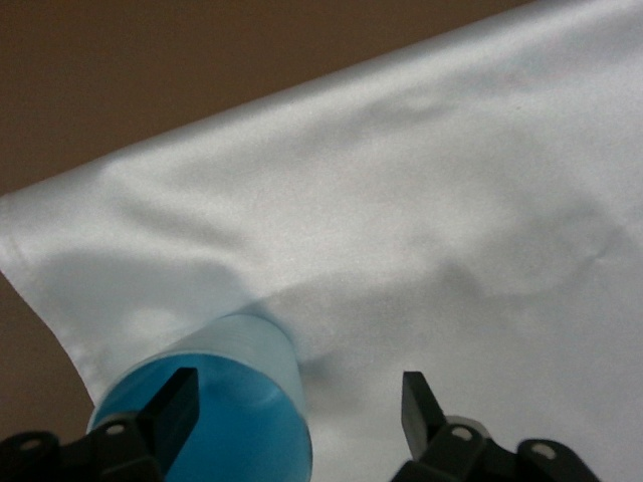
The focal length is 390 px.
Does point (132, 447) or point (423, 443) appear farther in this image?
point (423, 443)

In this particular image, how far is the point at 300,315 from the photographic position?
210mm

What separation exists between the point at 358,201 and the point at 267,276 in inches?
2.45

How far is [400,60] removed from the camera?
0.663ft

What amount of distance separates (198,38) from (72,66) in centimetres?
6.8

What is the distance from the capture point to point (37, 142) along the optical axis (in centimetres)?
20.7

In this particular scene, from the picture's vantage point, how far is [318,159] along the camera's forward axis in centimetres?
20.3

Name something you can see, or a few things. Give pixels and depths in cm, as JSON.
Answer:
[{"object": "blue cup", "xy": [232, 423], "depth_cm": 20.3}]

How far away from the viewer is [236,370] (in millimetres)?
212

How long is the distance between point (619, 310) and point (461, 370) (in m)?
0.093

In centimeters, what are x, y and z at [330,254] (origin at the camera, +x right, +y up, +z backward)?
(0.3, -0.5, -20.7)

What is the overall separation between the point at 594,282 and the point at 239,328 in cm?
19.0

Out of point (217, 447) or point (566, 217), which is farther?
point (566, 217)

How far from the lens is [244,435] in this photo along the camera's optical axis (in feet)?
0.639

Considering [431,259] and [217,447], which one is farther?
[431,259]

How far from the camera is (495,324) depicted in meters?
0.212

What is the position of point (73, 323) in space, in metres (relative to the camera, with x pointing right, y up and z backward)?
(-0.133, -0.042, -0.205)

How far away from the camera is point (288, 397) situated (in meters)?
0.137
